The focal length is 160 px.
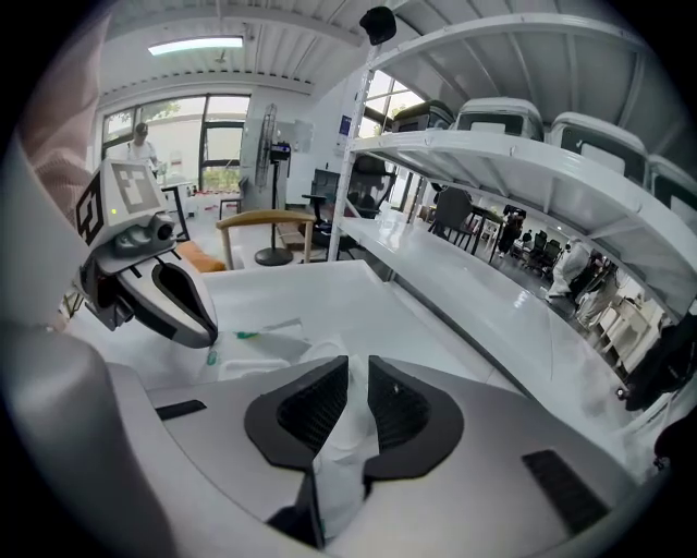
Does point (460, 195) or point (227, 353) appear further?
point (460, 195)

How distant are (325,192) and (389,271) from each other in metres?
3.041

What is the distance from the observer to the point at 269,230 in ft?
7.422

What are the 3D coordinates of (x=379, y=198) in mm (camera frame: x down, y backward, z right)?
(-680, -1307, 207)

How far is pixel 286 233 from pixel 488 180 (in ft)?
7.011

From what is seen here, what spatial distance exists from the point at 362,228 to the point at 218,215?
10.779 feet

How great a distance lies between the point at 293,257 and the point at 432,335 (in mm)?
1763

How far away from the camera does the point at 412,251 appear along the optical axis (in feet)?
1.977

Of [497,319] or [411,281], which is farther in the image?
[411,281]

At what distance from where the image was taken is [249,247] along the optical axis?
5.695ft

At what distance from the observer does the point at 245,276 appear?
0.934 ft

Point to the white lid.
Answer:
[352, 420]

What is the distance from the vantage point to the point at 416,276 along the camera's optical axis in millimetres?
468

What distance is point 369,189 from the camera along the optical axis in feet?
4.421

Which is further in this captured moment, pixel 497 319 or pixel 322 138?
pixel 322 138

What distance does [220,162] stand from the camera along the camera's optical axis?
236.8cm

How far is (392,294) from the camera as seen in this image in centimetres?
33.5

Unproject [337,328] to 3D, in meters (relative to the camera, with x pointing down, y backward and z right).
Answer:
(0.073, -0.234, -0.026)
